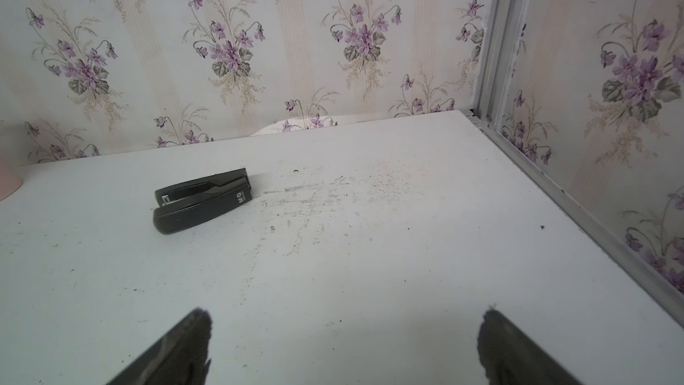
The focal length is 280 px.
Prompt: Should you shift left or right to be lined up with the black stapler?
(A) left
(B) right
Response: (A) left

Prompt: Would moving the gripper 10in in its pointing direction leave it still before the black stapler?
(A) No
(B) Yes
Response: (A) No

